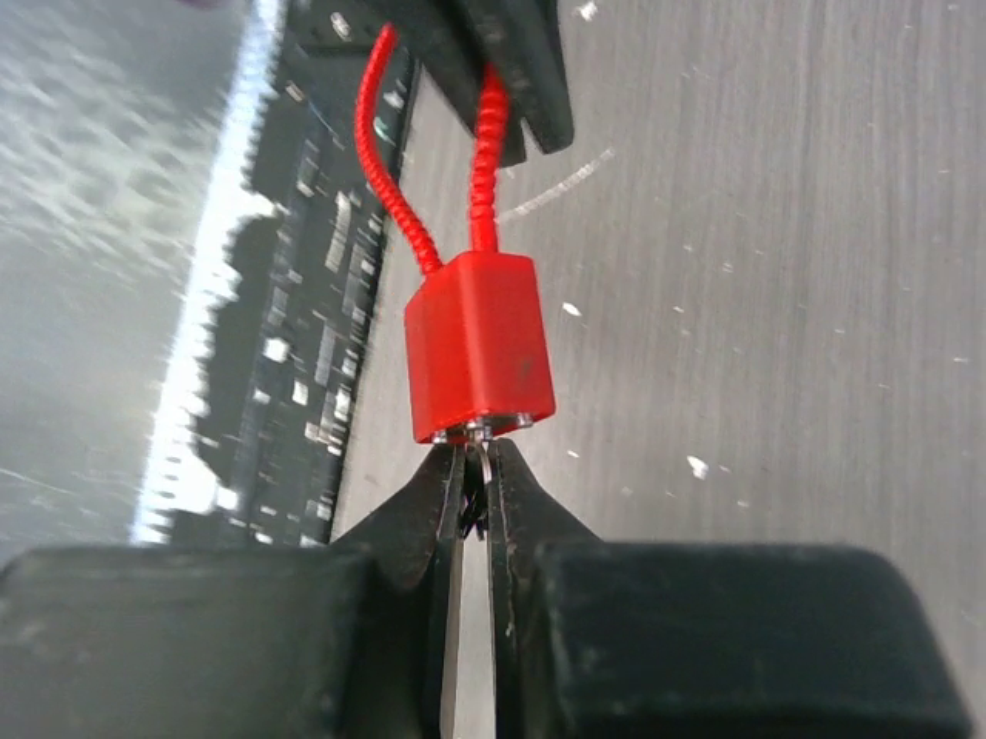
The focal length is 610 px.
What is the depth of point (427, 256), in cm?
13.5
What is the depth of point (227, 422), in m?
0.375
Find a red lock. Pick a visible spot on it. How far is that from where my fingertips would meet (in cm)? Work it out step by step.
Where the fingertips would meet: at (475, 449), depth ~ 14.9 cm
Red lock: at (473, 324), depth ~ 10.6 cm
Forward = object depth - fingertip depth = 10.6 - 14.9 = -4.3 cm
Right of the fingertips ~ 0.0 cm
Down from the fingertips ~ -2.7 cm
Distance = sqrt(forward**2 + right**2 + down**2) = sqrt((-4.3)**2 + 0.0**2 + (-2.7)**2) = 5.1 cm
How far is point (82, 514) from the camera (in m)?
0.390
